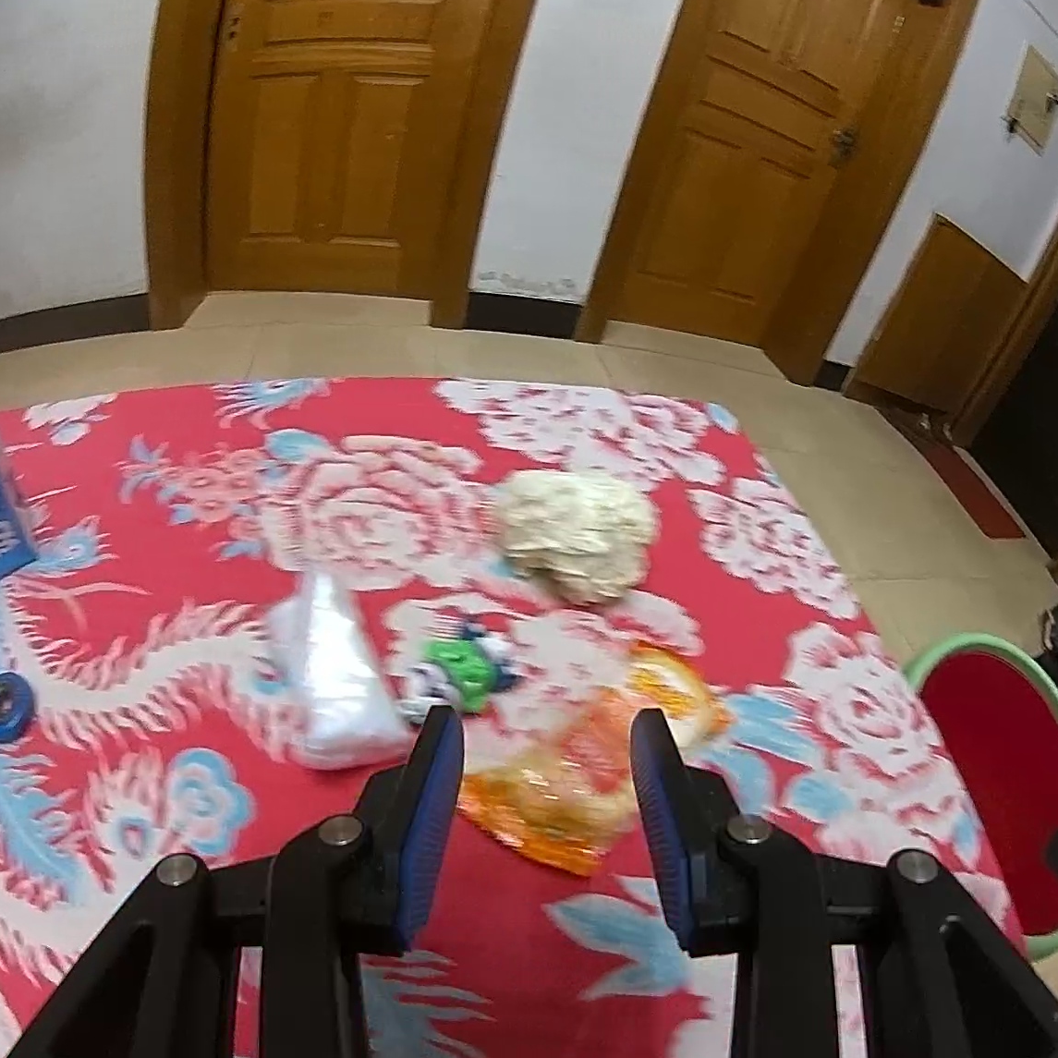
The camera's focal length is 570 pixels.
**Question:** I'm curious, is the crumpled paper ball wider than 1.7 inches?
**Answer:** yes

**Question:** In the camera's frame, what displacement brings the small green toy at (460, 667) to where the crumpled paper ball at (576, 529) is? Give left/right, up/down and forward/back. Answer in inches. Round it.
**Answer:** right 2, up 2, forward 1

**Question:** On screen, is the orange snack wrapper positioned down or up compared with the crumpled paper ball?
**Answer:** down

